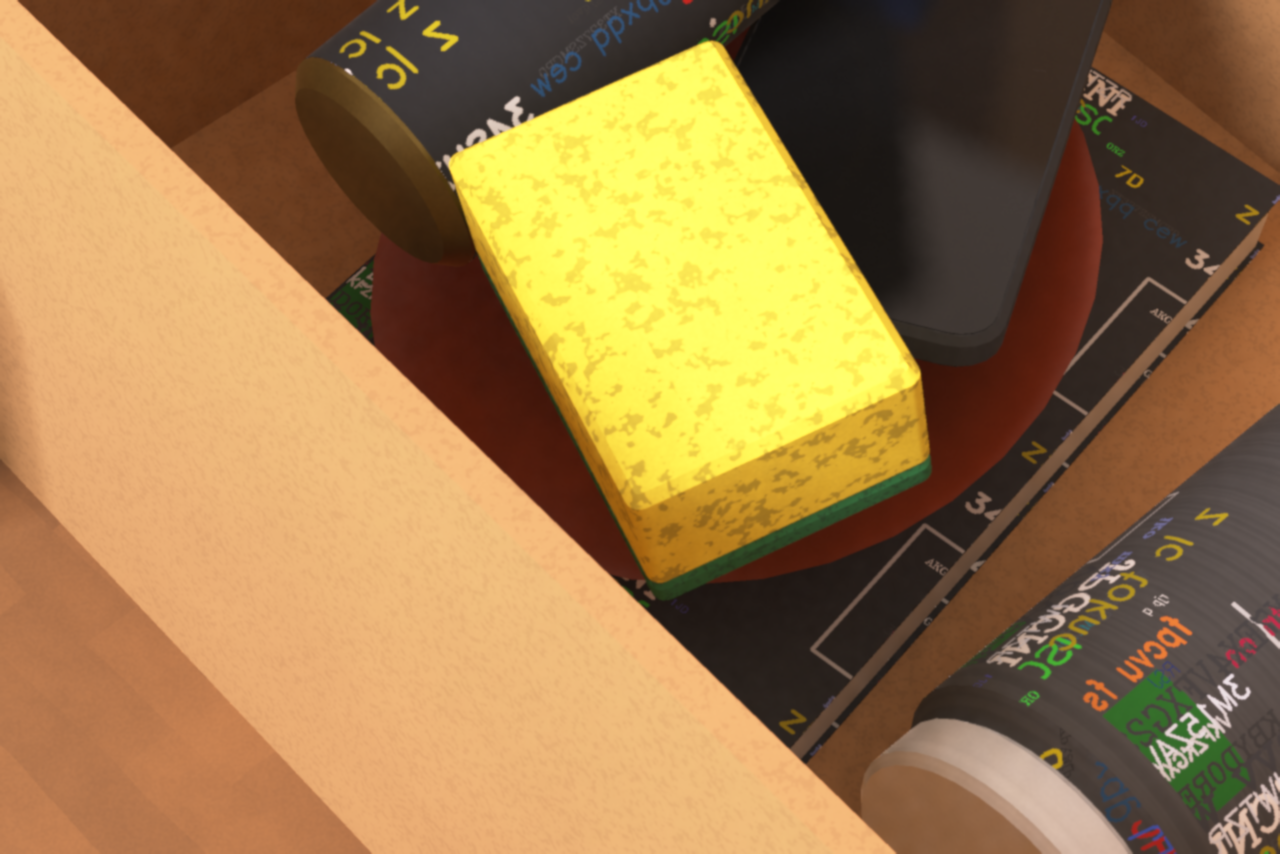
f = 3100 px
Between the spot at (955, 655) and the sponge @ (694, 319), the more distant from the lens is the spot at (955, 655).
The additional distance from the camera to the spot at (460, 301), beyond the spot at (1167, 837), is 4.4 inches.
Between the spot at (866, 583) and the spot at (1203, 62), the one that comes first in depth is the spot at (866, 583).
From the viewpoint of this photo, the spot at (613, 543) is 25.8 inches away.
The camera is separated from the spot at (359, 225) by 29.4 inches.
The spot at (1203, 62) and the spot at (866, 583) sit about 7.3 inches from each other.
